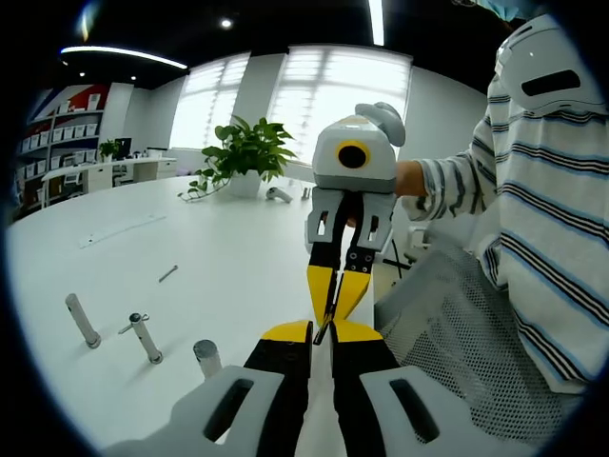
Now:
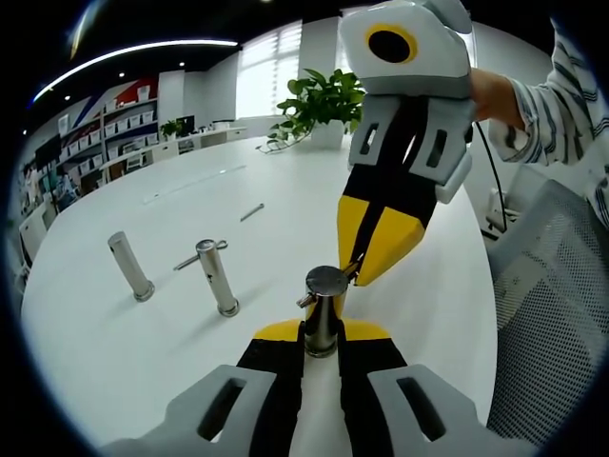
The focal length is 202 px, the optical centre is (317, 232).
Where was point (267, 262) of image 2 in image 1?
[180, 321]
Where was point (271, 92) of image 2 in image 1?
[205, 125]
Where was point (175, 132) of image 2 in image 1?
[112, 154]
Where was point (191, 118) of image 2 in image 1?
[128, 141]
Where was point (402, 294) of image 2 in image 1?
hidden
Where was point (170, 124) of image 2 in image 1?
[109, 144]
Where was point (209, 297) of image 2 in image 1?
[142, 349]
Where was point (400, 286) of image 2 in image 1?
hidden
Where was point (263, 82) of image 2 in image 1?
[200, 112]
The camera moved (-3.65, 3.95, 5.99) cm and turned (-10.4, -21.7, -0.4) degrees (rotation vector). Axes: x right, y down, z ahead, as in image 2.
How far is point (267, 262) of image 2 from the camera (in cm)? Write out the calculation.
Match in image 1: (180, 321)
Lens distortion: too large to triangulate
Depth by eye ≈ 19.3 cm
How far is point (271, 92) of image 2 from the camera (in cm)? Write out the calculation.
Match in image 1: (205, 125)
Lens distortion: too large to triangulate
Depth by eye ≈ 280.0 cm
